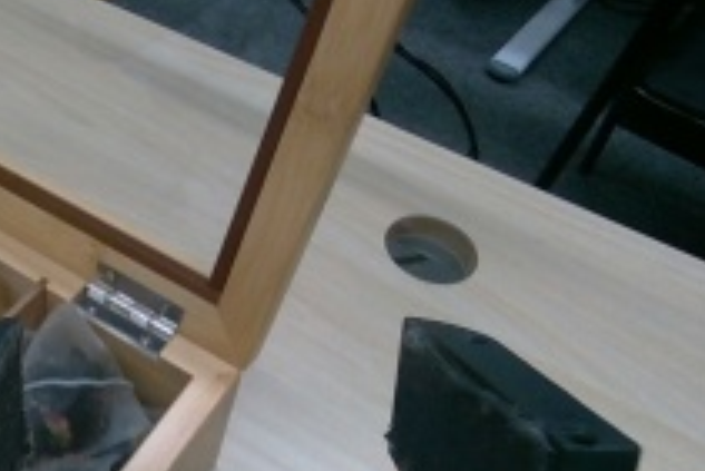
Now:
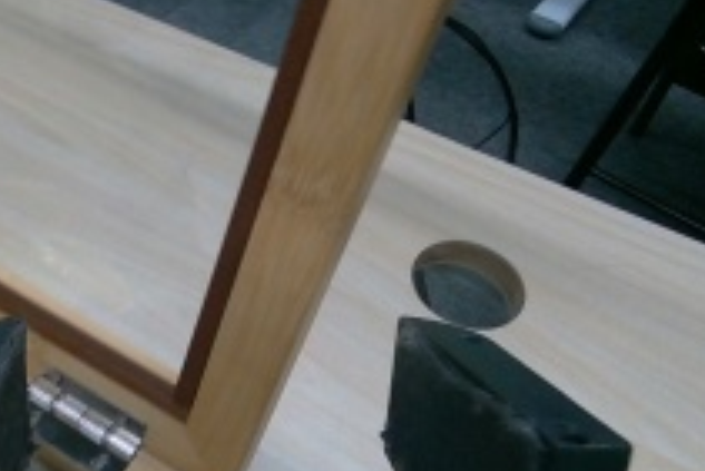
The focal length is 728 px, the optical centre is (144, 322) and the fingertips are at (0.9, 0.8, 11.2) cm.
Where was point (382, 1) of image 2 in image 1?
out of view
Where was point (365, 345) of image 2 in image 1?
[345, 291]
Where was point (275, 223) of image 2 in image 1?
[298, 134]
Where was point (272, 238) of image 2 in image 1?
[294, 147]
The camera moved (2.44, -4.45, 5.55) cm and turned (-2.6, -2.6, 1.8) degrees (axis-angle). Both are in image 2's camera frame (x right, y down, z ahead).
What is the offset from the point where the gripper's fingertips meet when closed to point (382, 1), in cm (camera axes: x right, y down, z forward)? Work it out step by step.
Match in image 1: out of view, so can't triangulate
Estimated depth ≈ 12.2 cm
Right of the camera = (x - centre x) · depth / focal length = (382 - 144) · 12.2 / 728 = 4.0 cm
Down from the camera = (y - centre y) · depth / focal length = (1 - 322) · 12.2 / 728 = -5.4 cm
From the fingertips = (right, down, depth) - fingertips = (4.0, -5.4, 12.2) - (0.9, 0.8, 11.2) = (3.1, -6.2, 1.0) cm
Between the fingers? no
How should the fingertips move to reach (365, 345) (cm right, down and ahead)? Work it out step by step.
Match in image 1: (345, 291)
Lens distortion: small
Corrected for the turn = (345, 291) rotated by (2.6, 2.6, -1.8) degrees = (380, 250)
Disparity in y = 250 - 345 = -95 px
Pixels from centre = 250 - 322 = -72 px
Depth = (focal length · move down - pixels from centre · move ahead) / disparity = (728 · (-4.45) - (-72) · 5.55) / (-95) = (-3239.6 - (-399.6)) / (-95) = -2840 / (-95) = 29.9 cm
Right of the camera = (x - centre x) · depth / focal length = (365 - 144) · 29.9 / 728 = 9.1 cm
Down from the camera = (y - centre y) · depth / focal length = (345 - 322) · 29.9 / 728 = 0.9 cm
From the fingertips = (right, down, depth) - fingertips = (9.1, 0.9, 29.9) - (0.9, 0.8, 11.2) = (8.2, 0.1, 18.7) cm
Between the fingers? no
